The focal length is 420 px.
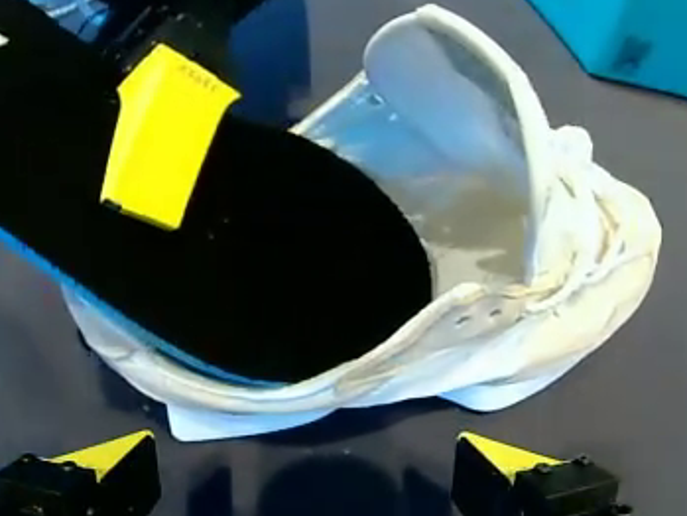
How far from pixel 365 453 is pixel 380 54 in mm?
170

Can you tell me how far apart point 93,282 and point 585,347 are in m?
0.18

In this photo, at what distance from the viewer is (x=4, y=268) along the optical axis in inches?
8.83

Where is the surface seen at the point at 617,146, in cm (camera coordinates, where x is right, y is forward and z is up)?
(23.3, 28.7, 9.8)

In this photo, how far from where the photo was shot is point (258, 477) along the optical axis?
176 millimetres

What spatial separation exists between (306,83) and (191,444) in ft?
0.86

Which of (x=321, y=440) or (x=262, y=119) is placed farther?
(x=262, y=119)

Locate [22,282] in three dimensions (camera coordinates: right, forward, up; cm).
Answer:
(-21.6, 22.0, -1.3)

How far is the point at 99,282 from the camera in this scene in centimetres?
7.8

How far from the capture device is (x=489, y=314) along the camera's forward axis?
0.11m

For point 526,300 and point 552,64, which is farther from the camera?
point 552,64

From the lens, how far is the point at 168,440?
18.2 centimetres

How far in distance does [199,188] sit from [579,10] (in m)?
0.42

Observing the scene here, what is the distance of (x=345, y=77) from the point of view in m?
0.30

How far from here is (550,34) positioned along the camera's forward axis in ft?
1.19

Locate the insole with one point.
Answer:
(280,227)

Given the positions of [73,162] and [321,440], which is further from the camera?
[321,440]

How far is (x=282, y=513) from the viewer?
0.17 metres
